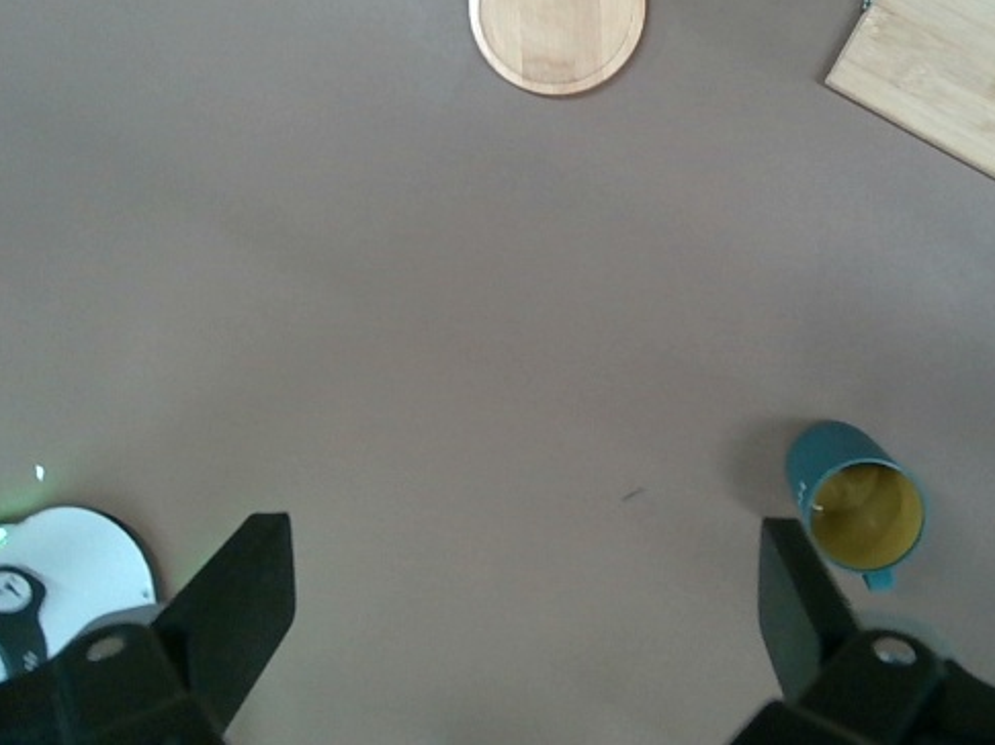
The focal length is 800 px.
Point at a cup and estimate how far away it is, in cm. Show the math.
Position in the image: (862, 504)
Edges: (790, 446), (909, 552)
Span in the image = sqrt((909 - 790)^2 + (552 - 446)^2) = 159 px
Physical span ≈ 11.2 cm
Distance = focal length * physical span / span in the image = 800 * 11.2 / 159 = 56.4 cm
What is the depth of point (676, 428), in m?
0.64
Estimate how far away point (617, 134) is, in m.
0.63
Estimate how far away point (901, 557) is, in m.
0.54
